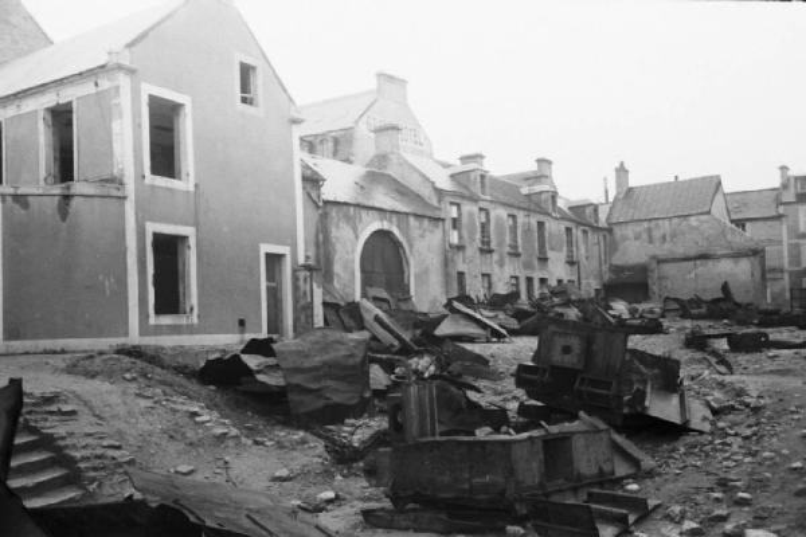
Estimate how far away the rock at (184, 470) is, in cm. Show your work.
Endpoints: (173, 468), (195, 471)
Actual span ~ 27.4 cm
Span in the image = sqrt((195 - 173)**2 + (471 - 468)**2) = 22 px
Focal length ~ 780 px
Depth = focal length * actual span / span in the image = 780 * 27.4 / 22 = 971.5 cm
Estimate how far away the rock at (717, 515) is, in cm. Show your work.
Endpoints: (707, 515), (729, 515)
Actual span ~ 20.0 cm
Span in the image = 729 - 707 = 22 px
Depth = focal length * actual span / span in the image = 780 * 20.0 / 22 = 709.1 cm
